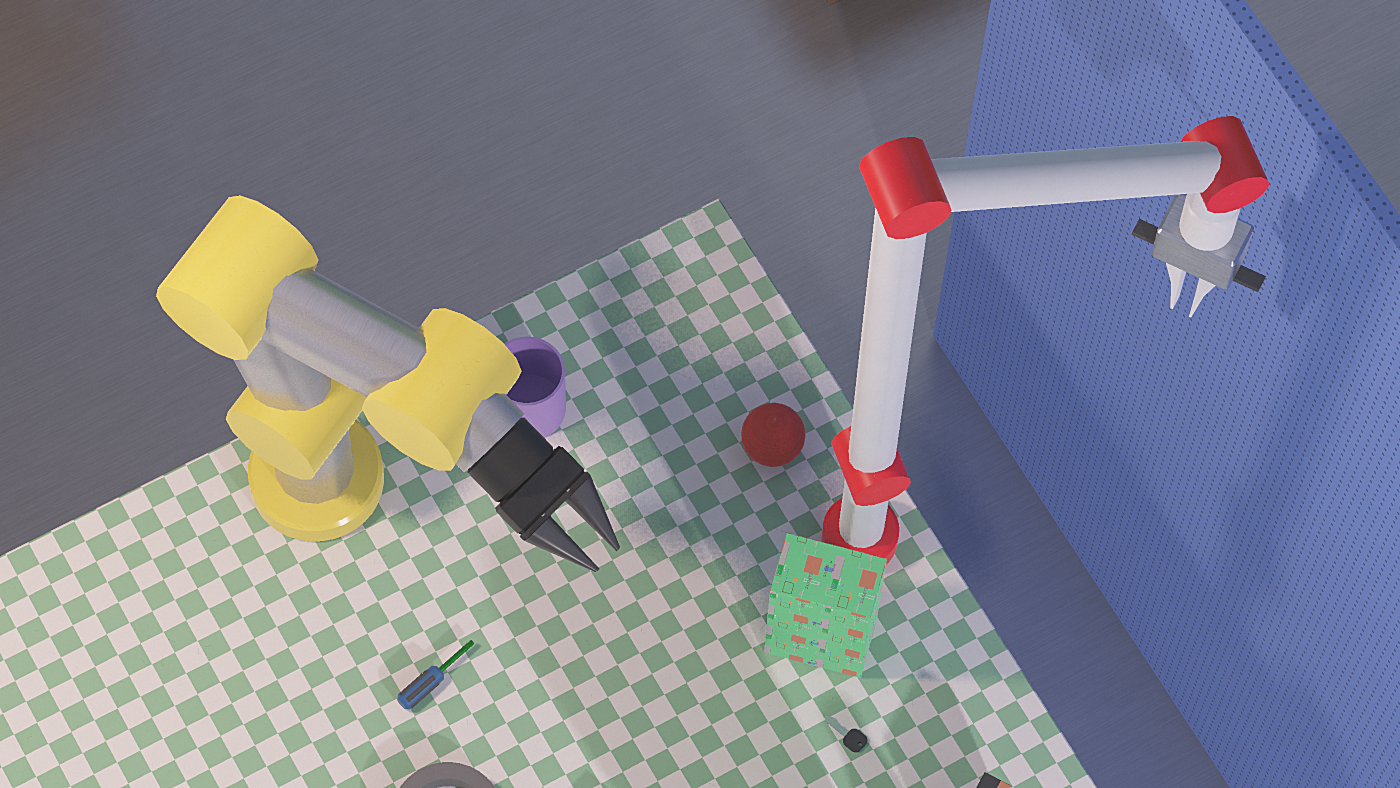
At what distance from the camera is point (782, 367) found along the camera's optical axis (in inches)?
158.02

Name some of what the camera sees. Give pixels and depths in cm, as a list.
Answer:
- key [848,735]: 384.3 cm

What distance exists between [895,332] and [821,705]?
22.12 inches

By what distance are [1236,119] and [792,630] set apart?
735 mm

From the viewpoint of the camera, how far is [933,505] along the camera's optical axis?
4.71 meters

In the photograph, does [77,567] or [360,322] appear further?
[77,567]

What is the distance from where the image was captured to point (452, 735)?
12.592ft

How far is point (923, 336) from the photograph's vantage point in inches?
189.13

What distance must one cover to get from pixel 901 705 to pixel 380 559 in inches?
21.53

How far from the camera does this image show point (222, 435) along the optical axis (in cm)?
472.9

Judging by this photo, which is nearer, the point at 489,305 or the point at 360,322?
the point at 360,322

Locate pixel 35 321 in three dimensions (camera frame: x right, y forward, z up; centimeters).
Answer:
(-82.3, 478.9, 9.0)

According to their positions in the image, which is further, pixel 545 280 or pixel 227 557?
pixel 545 280

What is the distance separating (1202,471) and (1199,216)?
740mm

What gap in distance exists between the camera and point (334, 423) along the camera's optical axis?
373.7cm

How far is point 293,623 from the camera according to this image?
388.4 centimetres

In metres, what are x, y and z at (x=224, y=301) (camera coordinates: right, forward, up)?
(-0.434, 3.531, 0.084)

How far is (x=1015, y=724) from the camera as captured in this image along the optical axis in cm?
385.4
